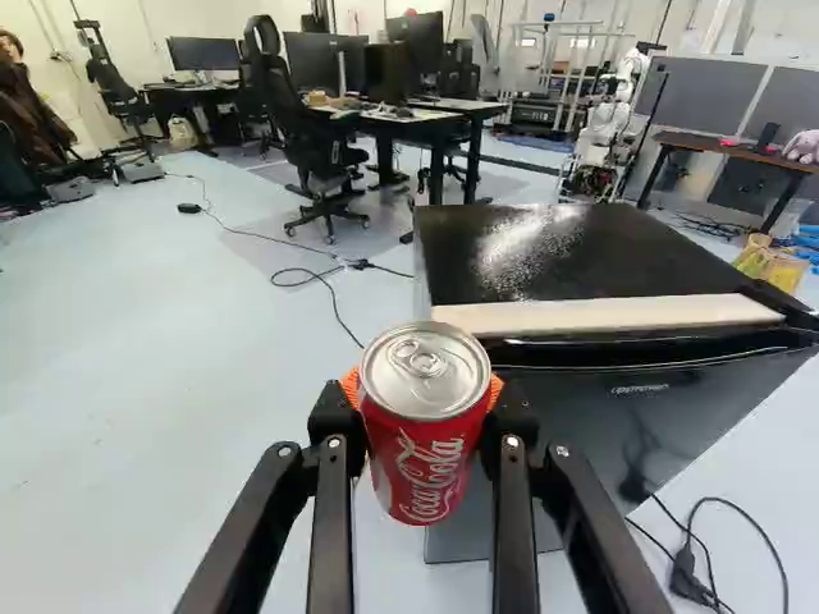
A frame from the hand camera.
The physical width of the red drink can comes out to 5.0 cm.
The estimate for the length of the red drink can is 11.2 cm.
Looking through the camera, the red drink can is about 12.6 cm away.
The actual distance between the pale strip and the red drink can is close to 32.7 cm.
